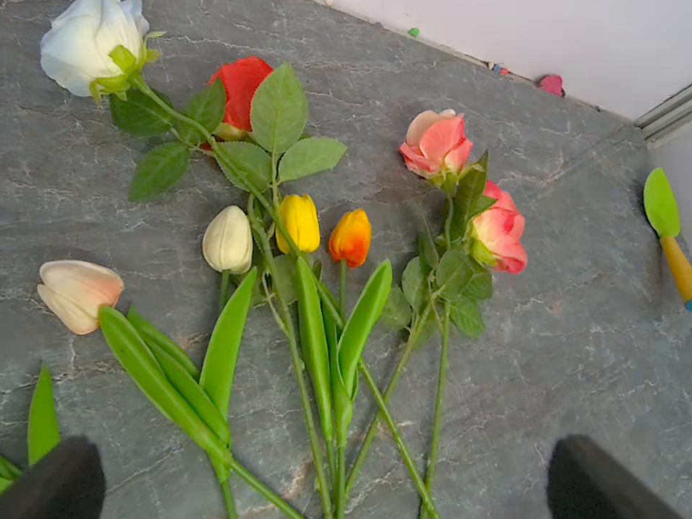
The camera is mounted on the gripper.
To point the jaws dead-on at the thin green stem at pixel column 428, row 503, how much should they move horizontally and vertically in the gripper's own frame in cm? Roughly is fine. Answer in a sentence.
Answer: Adjust 8 cm right and 25 cm down.
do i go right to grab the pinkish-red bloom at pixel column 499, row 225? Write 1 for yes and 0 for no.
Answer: 1
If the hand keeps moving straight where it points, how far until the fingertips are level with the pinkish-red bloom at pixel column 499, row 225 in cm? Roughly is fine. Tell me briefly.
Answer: 32 cm more.
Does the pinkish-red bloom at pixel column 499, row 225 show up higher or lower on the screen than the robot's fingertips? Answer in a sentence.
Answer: The pinkish-red bloom at pixel column 499, row 225 is higher in the camera image.
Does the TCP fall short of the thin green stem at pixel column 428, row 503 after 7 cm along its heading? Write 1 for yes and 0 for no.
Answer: 1
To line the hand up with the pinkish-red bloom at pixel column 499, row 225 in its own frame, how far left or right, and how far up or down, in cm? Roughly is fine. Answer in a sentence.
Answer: Shift 17 cm right and 14 cm down.
